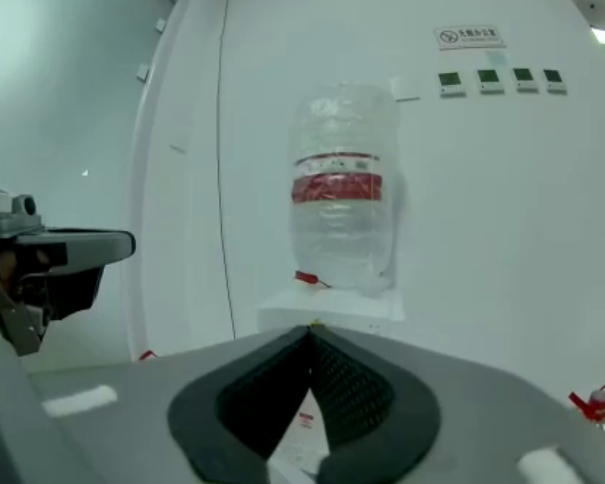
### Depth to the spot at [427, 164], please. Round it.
59 cm

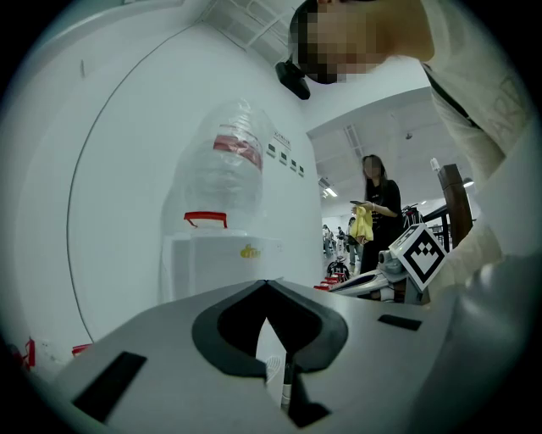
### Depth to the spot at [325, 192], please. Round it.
548 cm

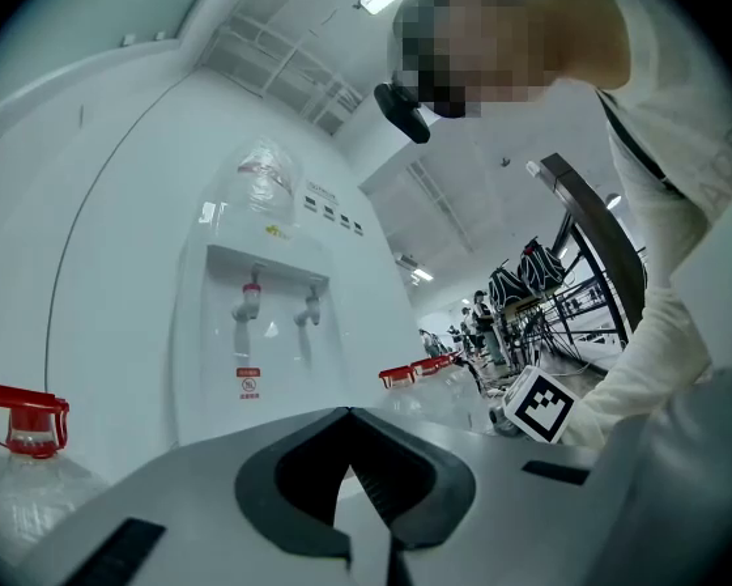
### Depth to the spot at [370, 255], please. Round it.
135 cm

